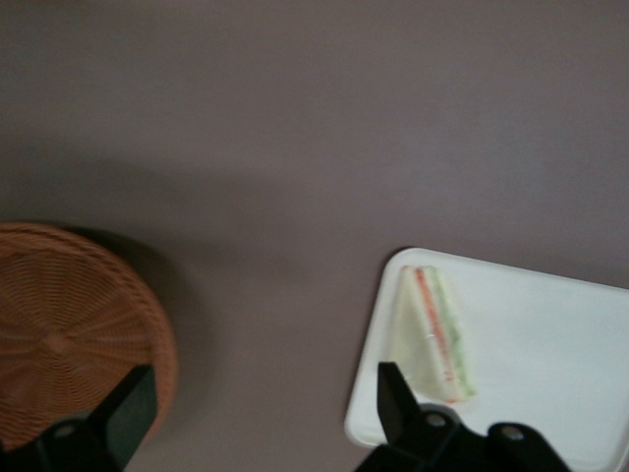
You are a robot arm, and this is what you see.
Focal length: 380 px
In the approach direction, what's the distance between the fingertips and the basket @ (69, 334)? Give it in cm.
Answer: That'd be 27.2 cm.
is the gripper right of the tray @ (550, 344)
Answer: no
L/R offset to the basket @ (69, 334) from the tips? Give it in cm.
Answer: Should be 28.0 cm left.
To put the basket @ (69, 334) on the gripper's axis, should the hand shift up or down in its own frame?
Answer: Move down.
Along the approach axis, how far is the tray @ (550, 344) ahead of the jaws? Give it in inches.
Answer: 11.4 in along the approach axis.
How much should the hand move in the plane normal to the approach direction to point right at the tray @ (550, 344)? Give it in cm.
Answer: Go 30.5 cm right and 12.7 cm down.
